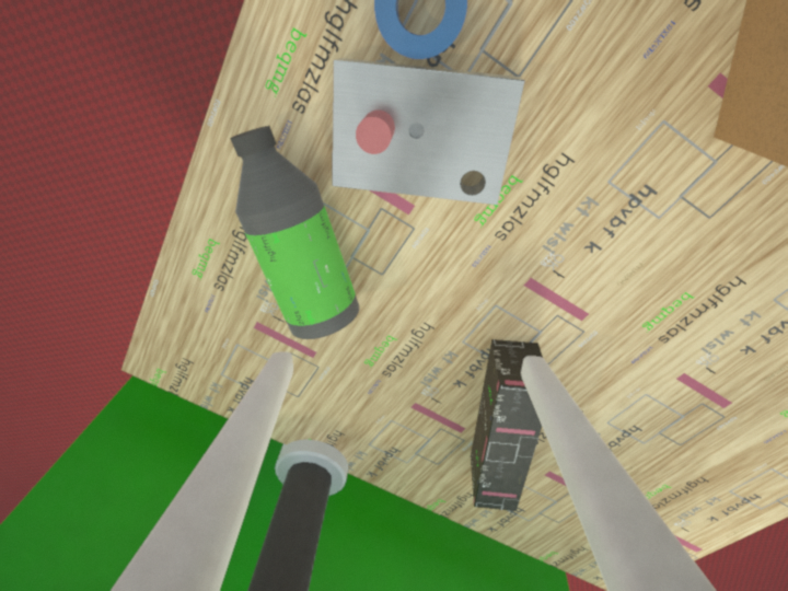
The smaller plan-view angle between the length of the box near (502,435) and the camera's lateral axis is 88°.
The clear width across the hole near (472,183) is 19 millimetres.
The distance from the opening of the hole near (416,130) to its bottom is 5 millimetres.
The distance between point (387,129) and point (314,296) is 139 millimetres.
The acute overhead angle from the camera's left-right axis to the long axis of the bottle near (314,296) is 75°.
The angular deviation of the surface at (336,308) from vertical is 45°.
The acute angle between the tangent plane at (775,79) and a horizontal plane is 90°.
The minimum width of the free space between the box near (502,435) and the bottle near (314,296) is 135 millimetres.
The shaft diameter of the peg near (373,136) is 24 millimetres.
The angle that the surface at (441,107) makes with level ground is 0°.
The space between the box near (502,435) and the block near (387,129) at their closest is 147 millimetres.
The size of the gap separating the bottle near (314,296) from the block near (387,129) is 11 millimetres.
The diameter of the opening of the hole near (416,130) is 11 millimetres.
